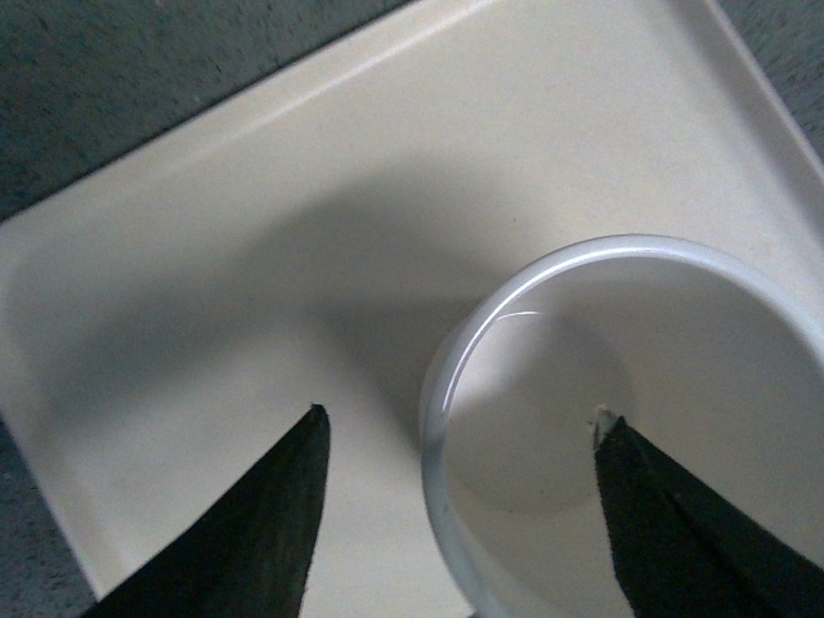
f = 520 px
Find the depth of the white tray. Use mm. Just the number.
190
